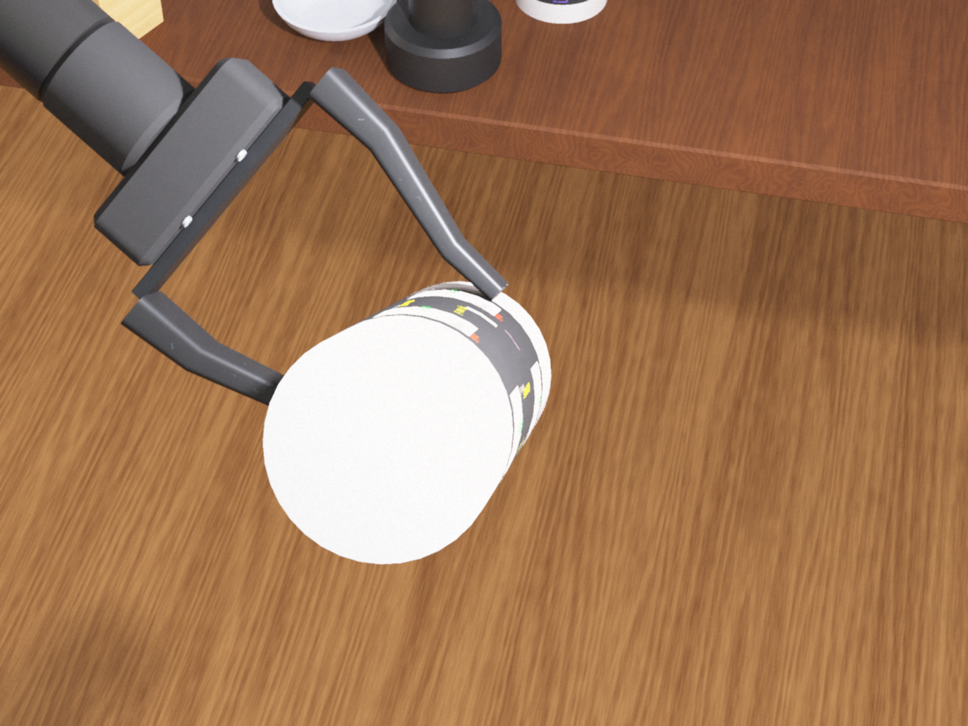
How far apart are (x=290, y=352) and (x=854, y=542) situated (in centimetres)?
68.3

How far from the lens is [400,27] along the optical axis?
122.6 cm

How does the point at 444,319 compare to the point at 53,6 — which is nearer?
the point at 444,319

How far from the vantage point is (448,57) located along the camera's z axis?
1.21m

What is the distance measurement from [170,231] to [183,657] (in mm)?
1261

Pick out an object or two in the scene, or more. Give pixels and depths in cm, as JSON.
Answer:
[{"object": "bottle", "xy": [406, 422], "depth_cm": 60.7}]

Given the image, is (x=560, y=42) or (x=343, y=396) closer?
(x=343, y=396)

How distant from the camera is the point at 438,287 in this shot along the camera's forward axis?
76.2 cm

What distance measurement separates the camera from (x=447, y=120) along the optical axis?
4.014ft

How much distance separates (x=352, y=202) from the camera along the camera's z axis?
242.6 centimetres

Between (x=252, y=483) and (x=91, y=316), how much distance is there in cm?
33.6

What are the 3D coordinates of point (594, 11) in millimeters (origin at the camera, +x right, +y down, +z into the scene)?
(75, -237, 1292)

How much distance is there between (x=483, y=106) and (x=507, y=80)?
3.2 centimetres

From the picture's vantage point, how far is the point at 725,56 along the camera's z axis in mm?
1262

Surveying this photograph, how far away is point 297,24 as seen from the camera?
1.25 metres

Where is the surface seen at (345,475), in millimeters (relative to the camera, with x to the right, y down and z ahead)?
(-44, 36, 611)

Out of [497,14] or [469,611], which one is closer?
[497,14]

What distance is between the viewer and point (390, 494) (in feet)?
2.00
